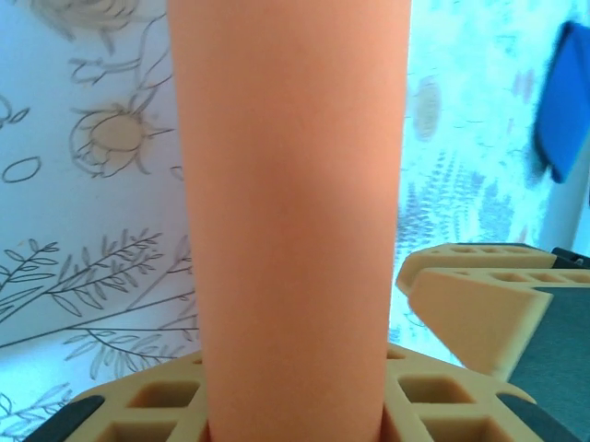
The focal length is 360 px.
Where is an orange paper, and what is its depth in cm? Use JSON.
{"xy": [291, 87], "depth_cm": 4.2}
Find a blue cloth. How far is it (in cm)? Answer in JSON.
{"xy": [562, 124], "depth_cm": 40.1}
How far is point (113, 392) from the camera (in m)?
0.066
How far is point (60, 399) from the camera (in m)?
0.100
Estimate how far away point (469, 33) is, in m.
0.237
